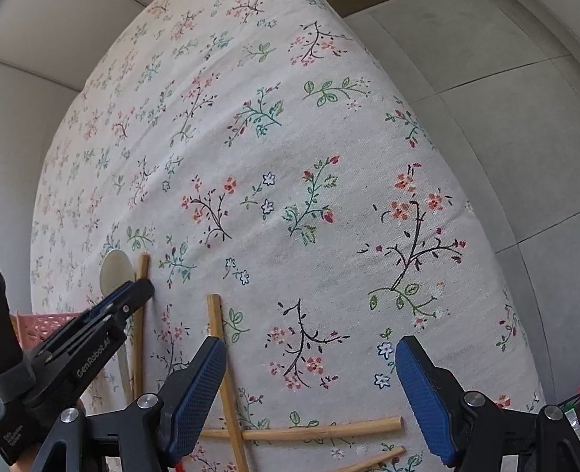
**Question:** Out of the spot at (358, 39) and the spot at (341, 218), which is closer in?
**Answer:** The spot at (341, 218).

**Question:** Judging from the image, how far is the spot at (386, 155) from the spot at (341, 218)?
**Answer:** 4.4 centimetres.

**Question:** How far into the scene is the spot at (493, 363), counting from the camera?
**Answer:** 11.4 centimetres.

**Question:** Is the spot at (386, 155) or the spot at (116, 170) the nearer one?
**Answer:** The spot at (386, 155).

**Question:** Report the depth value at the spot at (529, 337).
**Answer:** 32.7 centimetres.

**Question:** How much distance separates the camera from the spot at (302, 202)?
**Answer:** 17.4 centimetres.

